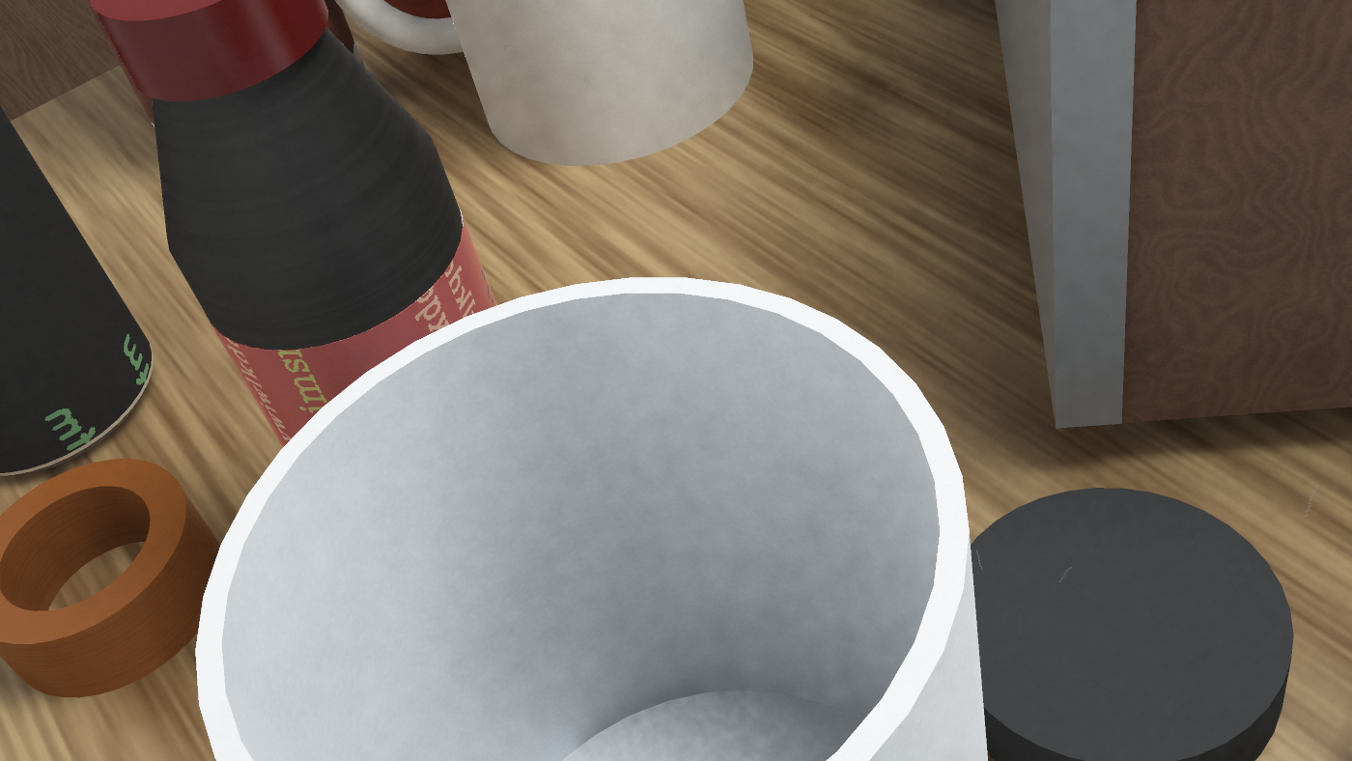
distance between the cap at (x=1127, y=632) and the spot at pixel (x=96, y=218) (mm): 313
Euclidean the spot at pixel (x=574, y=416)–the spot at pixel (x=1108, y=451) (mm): 126
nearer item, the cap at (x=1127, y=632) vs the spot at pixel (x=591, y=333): spot at pixel (x=591, y=333)
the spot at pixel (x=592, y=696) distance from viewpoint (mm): 245
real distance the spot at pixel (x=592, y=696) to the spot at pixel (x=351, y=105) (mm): 107
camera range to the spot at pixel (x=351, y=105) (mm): 211
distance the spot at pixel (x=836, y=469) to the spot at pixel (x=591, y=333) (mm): 38
